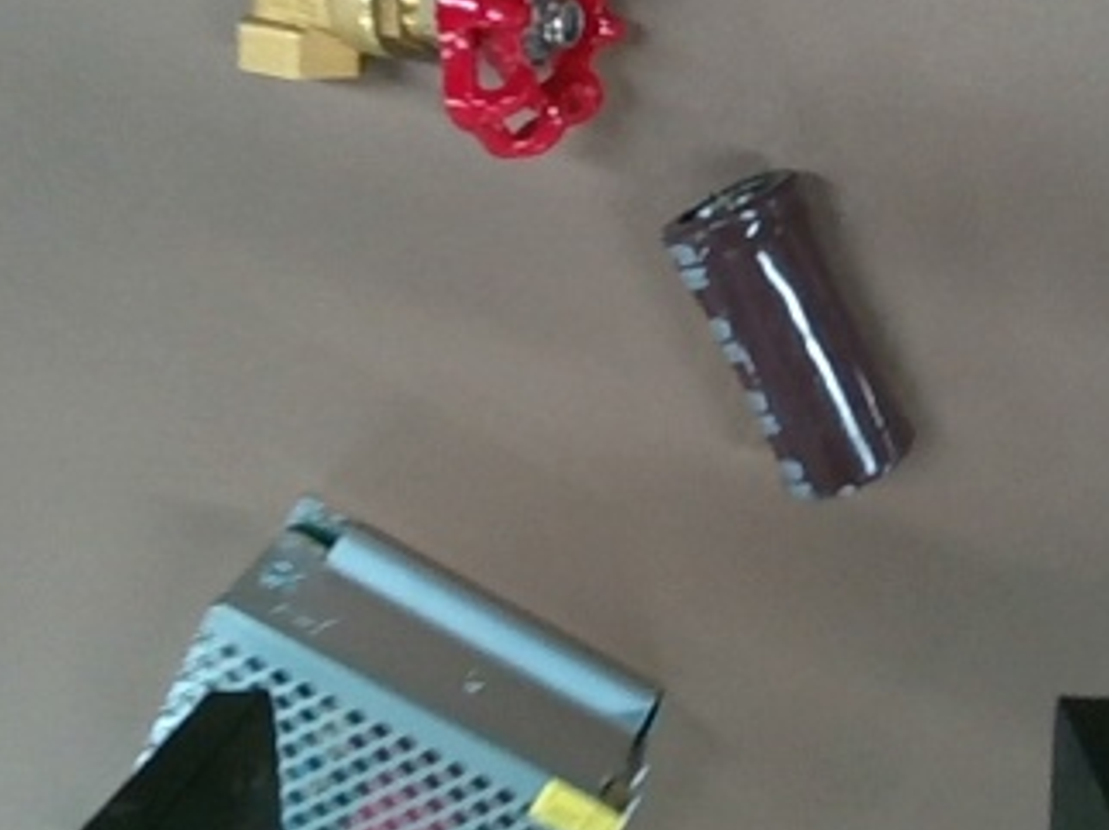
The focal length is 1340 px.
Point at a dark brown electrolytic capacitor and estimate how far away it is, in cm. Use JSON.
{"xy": [786, 328], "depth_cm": 26.4}
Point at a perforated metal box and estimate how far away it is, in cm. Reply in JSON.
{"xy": [377, 773], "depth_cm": 28.9}
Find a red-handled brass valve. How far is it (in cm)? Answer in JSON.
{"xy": [480, 18], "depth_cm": 22.5}
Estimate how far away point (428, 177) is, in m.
0.285
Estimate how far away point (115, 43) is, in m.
0.283
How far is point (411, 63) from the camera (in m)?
0.278
